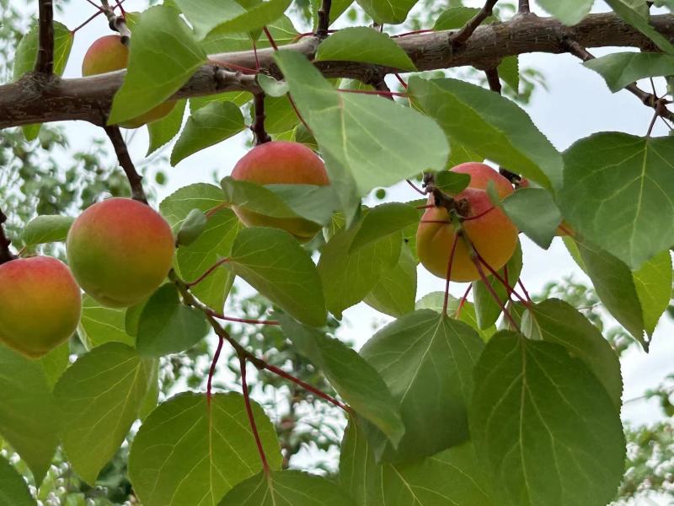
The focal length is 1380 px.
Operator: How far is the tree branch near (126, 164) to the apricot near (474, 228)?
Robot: 6.3 inches
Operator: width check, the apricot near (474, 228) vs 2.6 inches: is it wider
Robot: no
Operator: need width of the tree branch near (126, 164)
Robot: 0.2 inches
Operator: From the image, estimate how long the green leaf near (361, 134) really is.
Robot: 2.7 inches
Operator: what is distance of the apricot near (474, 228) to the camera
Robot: 24.8 inches
